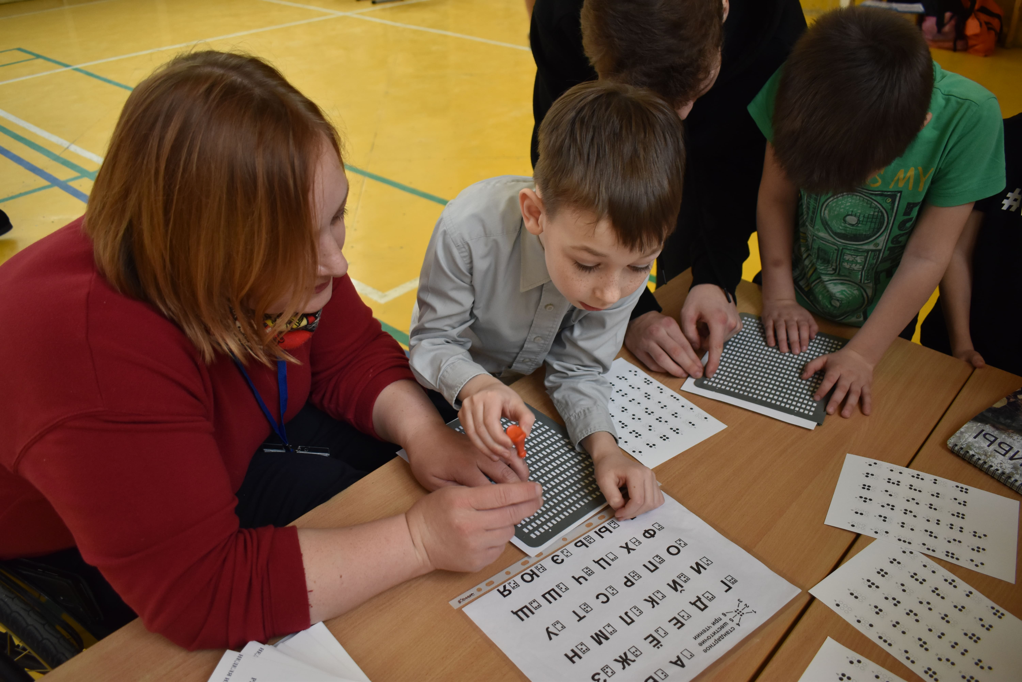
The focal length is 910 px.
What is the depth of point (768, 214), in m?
1.381
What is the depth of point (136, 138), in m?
0.826
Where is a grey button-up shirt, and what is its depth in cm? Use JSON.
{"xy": [509, 311], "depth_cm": 119.6}
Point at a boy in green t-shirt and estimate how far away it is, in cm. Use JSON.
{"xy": [866, 187], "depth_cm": 127.0}
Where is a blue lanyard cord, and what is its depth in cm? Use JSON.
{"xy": [282, 399], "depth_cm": 108.2}
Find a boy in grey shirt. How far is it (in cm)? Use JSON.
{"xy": [554, 275], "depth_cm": 106.5}
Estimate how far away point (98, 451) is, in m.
0.793
